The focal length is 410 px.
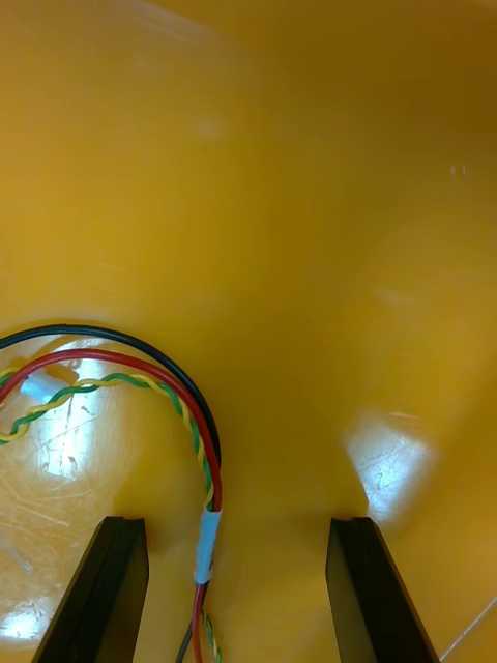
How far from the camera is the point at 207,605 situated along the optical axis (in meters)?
0.116

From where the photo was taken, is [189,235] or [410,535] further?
[410,535]

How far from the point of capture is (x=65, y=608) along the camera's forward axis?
2.97 inches

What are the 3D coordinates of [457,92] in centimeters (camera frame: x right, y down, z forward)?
(3.7, -4.0, 6.8)

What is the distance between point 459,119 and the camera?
0.229 ft

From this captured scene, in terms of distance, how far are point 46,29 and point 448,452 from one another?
0.115 metres

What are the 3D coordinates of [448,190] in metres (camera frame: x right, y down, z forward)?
(0.038, -0.026, 0.074)

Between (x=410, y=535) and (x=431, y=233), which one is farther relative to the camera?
(x=410, y=535)

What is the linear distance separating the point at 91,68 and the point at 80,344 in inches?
1.97

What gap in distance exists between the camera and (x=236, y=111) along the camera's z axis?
6.9 centimetres

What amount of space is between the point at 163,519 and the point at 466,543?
0.080 metres

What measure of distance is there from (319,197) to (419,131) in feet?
0.066

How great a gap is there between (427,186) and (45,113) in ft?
0.225

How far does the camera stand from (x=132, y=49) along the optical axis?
0.066 m

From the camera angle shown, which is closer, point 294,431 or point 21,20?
point 21,20

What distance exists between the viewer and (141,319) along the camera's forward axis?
0.083 m

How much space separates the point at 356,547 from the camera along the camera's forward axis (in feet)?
0.291

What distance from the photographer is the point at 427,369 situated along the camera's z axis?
87 mm

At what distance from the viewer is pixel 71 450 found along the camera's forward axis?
9.4 centimetres

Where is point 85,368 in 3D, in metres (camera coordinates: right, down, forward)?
(-0.033, 0.008, 0.086)

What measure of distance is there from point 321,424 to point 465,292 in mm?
41
